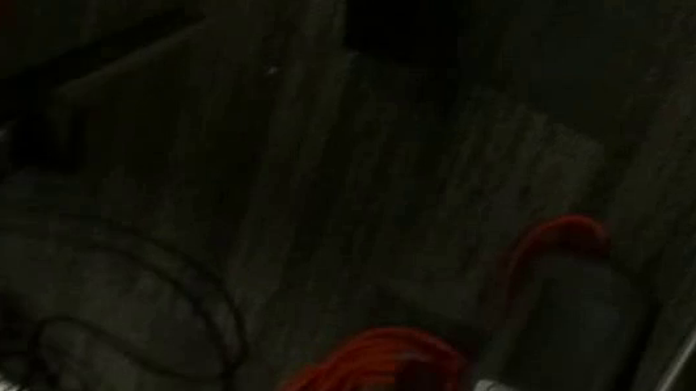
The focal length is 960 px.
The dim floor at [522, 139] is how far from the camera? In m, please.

1.077

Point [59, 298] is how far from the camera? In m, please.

1.430

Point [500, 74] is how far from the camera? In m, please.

1.052

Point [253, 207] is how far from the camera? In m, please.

1.236

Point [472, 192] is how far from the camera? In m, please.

1.129

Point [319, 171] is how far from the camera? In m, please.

1.177

